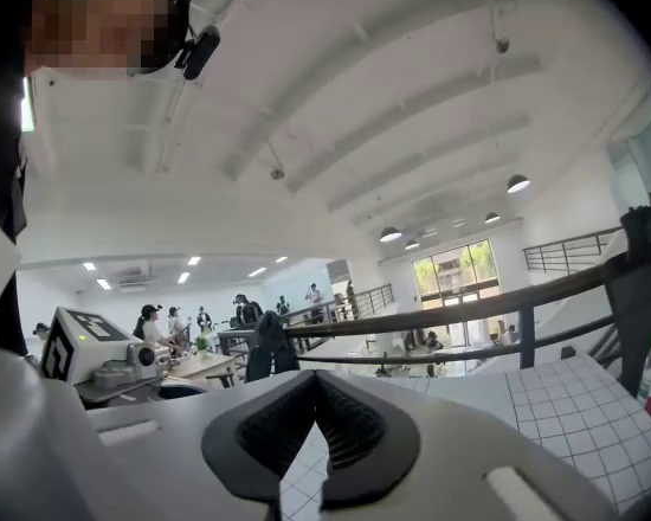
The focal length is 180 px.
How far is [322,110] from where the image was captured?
83.05 inches

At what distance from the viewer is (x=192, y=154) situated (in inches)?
79.06

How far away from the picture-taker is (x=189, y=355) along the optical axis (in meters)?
1.733

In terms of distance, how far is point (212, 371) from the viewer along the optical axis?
1.293 m

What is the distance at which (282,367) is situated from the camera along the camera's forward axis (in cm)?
90.4

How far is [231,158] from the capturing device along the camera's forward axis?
2.415 meters

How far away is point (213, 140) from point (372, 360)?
3048 mm

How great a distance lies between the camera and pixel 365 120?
2.420 m

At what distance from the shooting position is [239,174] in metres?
2.631

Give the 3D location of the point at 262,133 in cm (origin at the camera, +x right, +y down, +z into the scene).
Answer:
(-85.7, -179.8, 216.6)

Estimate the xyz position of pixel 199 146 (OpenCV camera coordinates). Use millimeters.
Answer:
(-1703, -1623, 1950)

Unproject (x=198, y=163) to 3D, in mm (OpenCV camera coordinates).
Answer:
(-1905, -1517, 2220)

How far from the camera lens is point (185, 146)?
1.817 m
